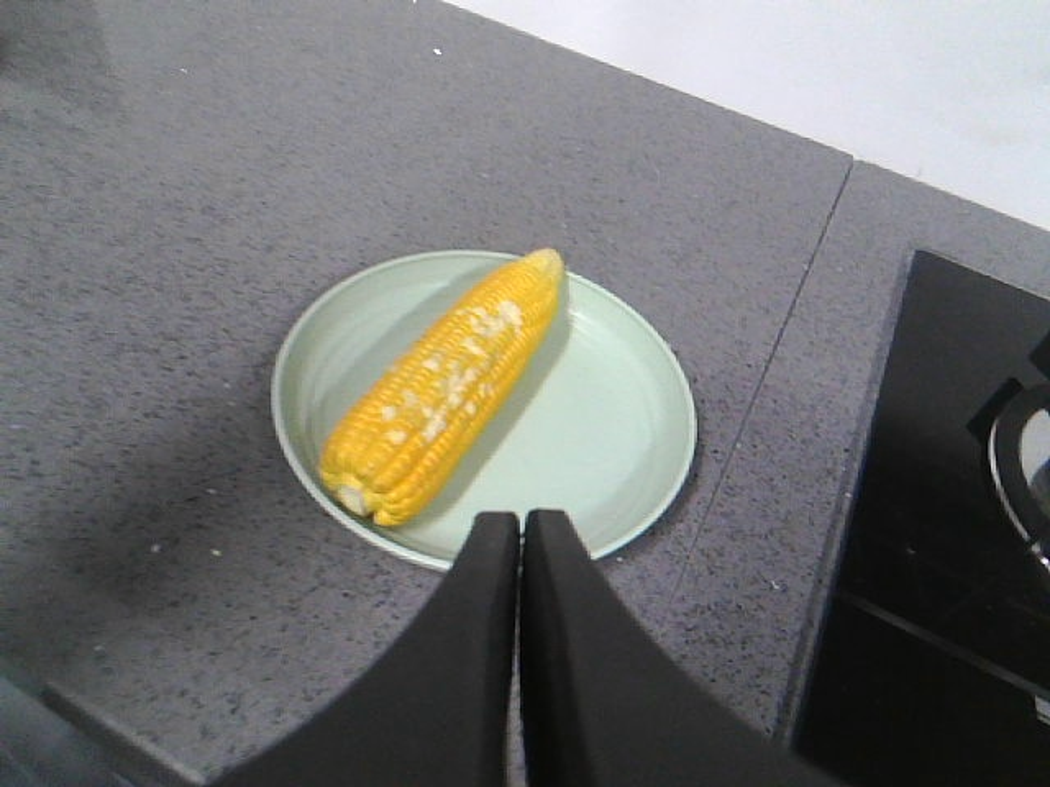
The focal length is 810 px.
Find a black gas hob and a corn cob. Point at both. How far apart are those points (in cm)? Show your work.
Black gas hob: at (927, 696), depth ≈ 33.7 cm
Corn cob: at (399, 443), depth ≈ 32.6 cm
Gap in the image plane ≈ 24.0 cm
Depth gap = 33.7 - 32.6 = 1.1 cm
Total distance = √(gap in the image plane² + depth gap²) = √(24.0² + 1.1²) = 24.0 cm
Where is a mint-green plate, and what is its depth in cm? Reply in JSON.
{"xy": [593, 438], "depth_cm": 39.9}
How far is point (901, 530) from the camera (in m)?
0.393
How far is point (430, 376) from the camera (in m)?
0.349
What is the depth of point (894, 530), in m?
0.393
